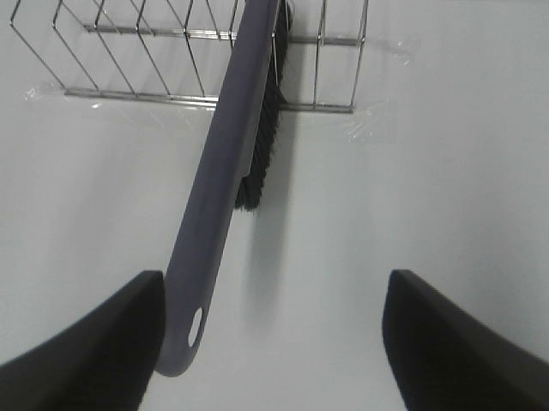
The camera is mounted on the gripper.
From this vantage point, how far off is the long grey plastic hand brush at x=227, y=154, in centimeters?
The depth is 28.9 cm.
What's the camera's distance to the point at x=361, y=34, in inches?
I'd estimate 18.0 in.
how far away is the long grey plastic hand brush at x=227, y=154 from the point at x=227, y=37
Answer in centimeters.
Roughly 22.4 cm.
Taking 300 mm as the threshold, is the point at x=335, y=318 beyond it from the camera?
yes
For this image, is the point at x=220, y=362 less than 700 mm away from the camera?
yes
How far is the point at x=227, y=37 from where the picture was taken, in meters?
Somewhere near 0.463 m.
